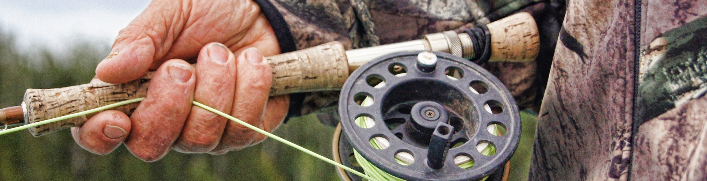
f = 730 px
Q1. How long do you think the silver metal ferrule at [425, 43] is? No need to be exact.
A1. Around 9 cm, longest side.

